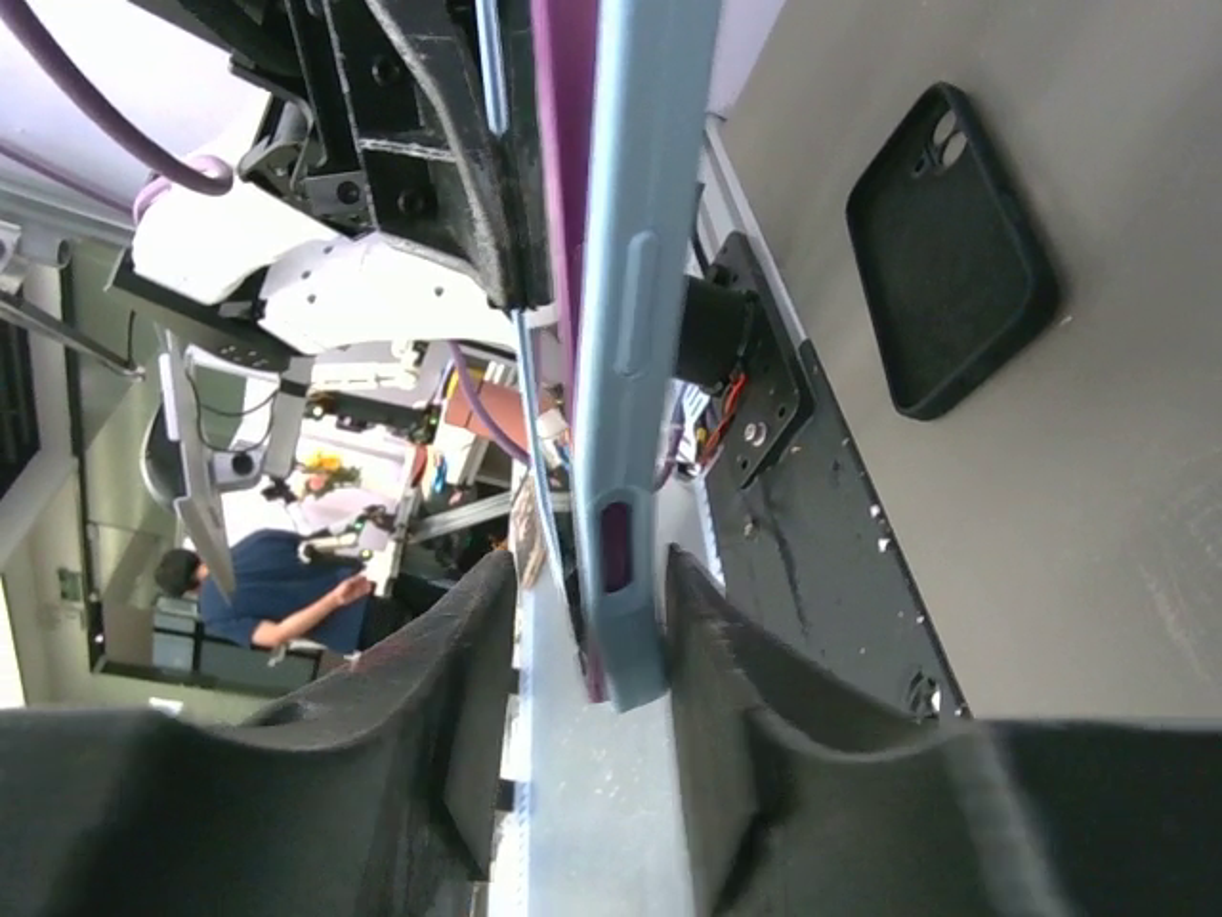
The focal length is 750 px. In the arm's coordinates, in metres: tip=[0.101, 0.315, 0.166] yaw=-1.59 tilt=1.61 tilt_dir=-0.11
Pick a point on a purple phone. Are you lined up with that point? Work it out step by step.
Purple phone: pixel (564, 172)
Going straight down, the gripper lands at: (1144, 710)
Offset right in the image ~ 0.075 m (measured parallel to the ground, though from here the point appears left of the landing spot)
Offset up in the image ~ -0.007 m (measured parallel to the ground, though from here the point appears above the landing spot)
Image right, in the arm's axes = (cos(yaw), sin(yaw)) = (cos(-1.59), sin(-1.59)) = (-0.019, -1.000)
Image up, in the arm's axes = (-sin(yaw), cos(yaw)) = (1.000, -0.019)
Move = offset right * image right + offset up * image up = 0.075 * (-0.019, -1.000) + (-0.007) * (1.000, -0.019) = (-0.008, -0.075) m
Goal = tip + move = (0.101, 0.315) + (-0.008, -0.075) = (0.093, 0.240) m
Distance to move = sqrt((-0.008)**2 + (-0.075)**2) = 0.075 m
Lined up (within 0.02 m)? 0.075 >= 0.02, so no
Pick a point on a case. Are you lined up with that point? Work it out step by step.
Case: pixel (640, 230)
Going straight down, the gripper lands at: (1144, 710)
Offset right in the image ~ 0.078 m (measured parallel to the ground, though from here the point appears left of the landing spot)
Offset up in the image ~ -0.019 m (measured parallel to the ground, though from here the point appears above the landing spot)
Image right, in the arm's axes = (cos(yaw), sin(yaw)) = (cos(-1.59), sin(-1.59)) = (-0.019, -1.000)
Image up, in the arm's axes = (-sin(yaw), cos(yaw)) = (1.000, -0.019)
Move = offset right * image right + offset up * image up = 0.078 * (-0.019, -1.000) + (-0.019) * (1.000, -0.019) = (-0.020, -0.078) m
Goal = tip + move = (0.101, 0.315) + (-0.020, -0.078) = (0.081, 0.237) m
Distance to move = sqrt((-0.020)**2 + (-0.078)**2) = 0.081 m
Lined up (within 0.02 m)? 0.081 >= 0.02, so no
